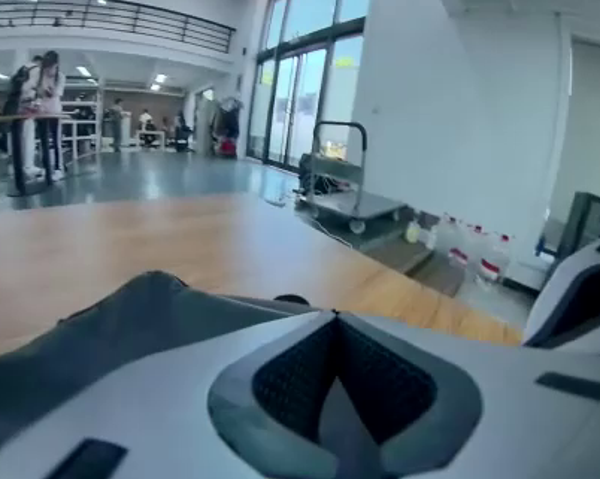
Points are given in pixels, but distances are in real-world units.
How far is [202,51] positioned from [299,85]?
10.352 ft

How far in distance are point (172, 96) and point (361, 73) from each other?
6480mm

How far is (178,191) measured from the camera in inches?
102.88

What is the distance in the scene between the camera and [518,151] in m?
1.382

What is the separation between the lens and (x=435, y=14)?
1510mm

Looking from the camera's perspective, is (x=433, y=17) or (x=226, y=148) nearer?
(x=433, y=17)

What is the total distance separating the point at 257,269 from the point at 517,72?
2.727m

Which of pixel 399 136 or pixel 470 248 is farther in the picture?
pixel 399 136

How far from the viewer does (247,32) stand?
416.7cm

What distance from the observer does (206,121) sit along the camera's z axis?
539.5 centimetres

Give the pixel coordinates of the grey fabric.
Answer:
(114,330)

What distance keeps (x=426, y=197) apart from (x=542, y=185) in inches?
47.14

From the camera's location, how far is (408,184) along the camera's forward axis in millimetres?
2348

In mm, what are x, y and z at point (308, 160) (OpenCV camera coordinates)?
(102, -1151, 3150)

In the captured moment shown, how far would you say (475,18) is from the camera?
121.9cm

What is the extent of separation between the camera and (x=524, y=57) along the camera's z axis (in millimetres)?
1038

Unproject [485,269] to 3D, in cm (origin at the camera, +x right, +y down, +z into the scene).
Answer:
(171.6, 34.8, 170.9)

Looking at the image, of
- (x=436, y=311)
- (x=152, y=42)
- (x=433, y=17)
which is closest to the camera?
(x=436, y=311)
